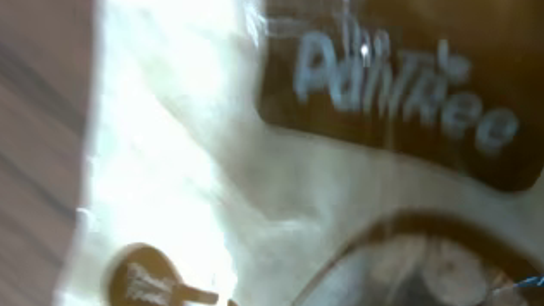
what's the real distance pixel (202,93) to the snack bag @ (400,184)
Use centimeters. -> It's about 5.5cm.
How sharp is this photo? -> Quite blurry, with strong glare
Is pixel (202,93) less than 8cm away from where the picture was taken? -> No
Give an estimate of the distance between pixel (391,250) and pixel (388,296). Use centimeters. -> It comes to 0.9cm.
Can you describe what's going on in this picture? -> A pale, shiny package with a brown label reading something like "PanTree" fills most of the view. Part of a brown-edged round shape shows near the bottom, along with a smaller brown shape at the lower left. A brownish surface with darker lines is visible along the left side.
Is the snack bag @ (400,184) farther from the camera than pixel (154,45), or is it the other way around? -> The more distant is pixel (154,45).
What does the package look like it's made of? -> It looks like shiny, flexible plastic.
